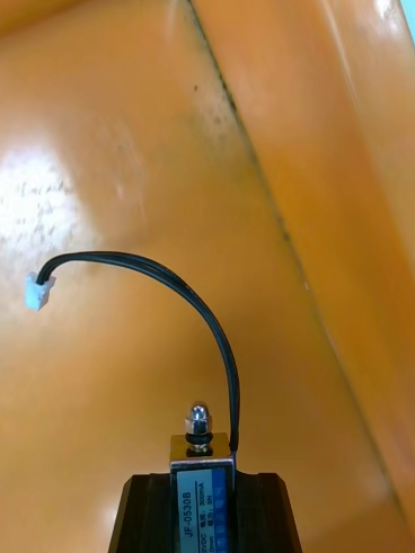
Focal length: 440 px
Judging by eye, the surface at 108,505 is 16.5 cm from the camera.
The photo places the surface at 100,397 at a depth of 15.8 cm.
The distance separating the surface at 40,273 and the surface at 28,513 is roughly 9.0 cm.
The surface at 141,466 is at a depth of 16.5 cm.
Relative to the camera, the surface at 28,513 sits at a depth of 16.1 cm.
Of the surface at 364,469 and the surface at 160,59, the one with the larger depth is the surface at 364,469.
